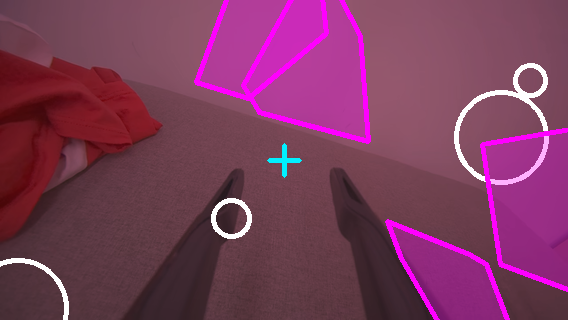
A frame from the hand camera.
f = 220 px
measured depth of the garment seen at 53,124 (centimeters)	18.1
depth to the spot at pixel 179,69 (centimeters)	54.2
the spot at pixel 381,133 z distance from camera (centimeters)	64.6
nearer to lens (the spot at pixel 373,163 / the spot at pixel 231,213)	spot at pixel 231,213
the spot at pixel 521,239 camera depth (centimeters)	39.3
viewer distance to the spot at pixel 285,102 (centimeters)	59.4
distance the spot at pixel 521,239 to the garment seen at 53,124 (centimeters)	72.2
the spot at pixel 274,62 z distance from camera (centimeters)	54.0
